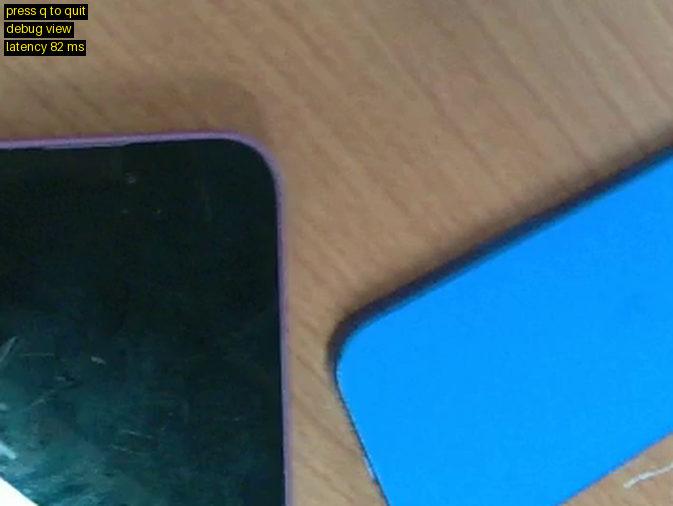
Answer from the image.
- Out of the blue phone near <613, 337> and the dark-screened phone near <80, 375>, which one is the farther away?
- The blue phone.
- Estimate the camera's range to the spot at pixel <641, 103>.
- About 183 millimetres.
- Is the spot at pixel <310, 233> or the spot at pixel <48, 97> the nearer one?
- The spot at pixel <48, 97>.
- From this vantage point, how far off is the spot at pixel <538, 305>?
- About 175 millimetres.
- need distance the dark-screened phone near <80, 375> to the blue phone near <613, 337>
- About 125 millimetres.
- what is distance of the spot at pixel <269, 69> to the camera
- About 149 millimetres.
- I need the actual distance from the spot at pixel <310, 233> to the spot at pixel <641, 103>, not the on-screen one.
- About 90 millimetres.
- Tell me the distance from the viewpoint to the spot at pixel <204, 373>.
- About 148 millimetres.
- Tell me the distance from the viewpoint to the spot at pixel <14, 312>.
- About 133 millimetres.
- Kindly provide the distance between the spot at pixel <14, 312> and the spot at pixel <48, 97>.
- About 40 millimetres.
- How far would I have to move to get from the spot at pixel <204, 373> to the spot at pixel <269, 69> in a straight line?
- About 62 millimetres.
